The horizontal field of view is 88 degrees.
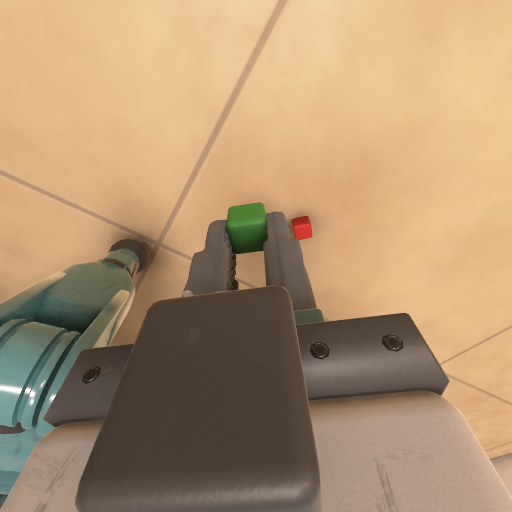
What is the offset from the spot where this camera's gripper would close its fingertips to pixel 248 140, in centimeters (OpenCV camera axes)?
(-0.4, -11.0, 12.1)

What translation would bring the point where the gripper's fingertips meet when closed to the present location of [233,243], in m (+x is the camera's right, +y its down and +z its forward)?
(-0.009, 0.005, -0.010)

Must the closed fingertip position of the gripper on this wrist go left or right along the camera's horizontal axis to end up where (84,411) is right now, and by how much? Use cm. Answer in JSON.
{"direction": "left", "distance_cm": 3.8}

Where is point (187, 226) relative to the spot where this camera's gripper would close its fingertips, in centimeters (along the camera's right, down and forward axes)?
(-8.5, -2.6, 18.3)

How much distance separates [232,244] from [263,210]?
0.084ft

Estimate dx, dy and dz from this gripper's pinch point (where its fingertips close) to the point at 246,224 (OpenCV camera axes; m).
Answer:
(-0.002, -0.005, -0.018)

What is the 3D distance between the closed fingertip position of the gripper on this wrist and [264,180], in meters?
0.166

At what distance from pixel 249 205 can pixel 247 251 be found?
0.027 m

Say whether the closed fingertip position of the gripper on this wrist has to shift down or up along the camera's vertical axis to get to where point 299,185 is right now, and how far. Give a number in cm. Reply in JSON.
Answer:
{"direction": "up", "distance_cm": 7.1}

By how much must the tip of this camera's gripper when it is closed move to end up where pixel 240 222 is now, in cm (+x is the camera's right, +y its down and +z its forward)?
(-0.5, -0.6, -1.7)

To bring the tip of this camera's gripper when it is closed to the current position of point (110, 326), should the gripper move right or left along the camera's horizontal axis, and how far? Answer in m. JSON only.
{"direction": "left", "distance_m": 0.099}

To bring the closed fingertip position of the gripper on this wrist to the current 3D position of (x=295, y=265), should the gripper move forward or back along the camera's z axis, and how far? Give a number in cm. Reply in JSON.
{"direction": "back", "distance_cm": 4.9}

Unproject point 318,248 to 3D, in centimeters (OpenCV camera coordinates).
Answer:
(8.6, -1.0, 36.5)

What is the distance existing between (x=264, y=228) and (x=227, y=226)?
0.78 inches

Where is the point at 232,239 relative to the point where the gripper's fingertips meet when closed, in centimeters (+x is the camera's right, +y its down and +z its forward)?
(-0.9, 0.3, -1.2)

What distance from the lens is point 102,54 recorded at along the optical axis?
0.233m

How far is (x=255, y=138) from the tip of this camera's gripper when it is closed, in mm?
164

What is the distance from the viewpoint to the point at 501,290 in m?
0.421

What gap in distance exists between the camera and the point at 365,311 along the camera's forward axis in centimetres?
44.6

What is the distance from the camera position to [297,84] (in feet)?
0.818
